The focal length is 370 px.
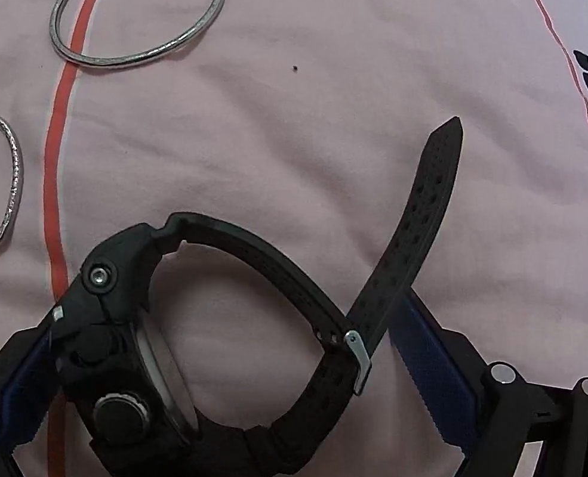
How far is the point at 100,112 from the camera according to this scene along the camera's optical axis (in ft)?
0.324

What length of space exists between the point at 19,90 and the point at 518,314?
0.196 meters

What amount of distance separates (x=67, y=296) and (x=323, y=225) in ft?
0.234

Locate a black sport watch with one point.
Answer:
[179,365]

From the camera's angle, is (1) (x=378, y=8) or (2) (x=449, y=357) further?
(1) (x=378, y=8)

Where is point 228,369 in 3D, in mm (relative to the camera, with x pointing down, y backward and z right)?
(36, -94, -17)

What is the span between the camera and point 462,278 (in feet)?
0.367

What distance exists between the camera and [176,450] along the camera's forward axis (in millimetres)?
67

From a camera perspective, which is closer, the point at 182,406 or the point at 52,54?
the point at 182,406

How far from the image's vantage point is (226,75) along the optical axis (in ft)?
0.354

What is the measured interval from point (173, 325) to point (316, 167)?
6.1cm

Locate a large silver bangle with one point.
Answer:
(137, 5)

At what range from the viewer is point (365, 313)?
9.4 cm

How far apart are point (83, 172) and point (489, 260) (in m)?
0.135

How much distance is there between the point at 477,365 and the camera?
0.077m

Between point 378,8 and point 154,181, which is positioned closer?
point 154,181

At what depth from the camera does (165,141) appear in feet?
0.332

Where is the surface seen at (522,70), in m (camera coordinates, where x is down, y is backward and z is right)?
(-0.075, -0.137, 0.113)

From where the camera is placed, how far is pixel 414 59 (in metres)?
0.122
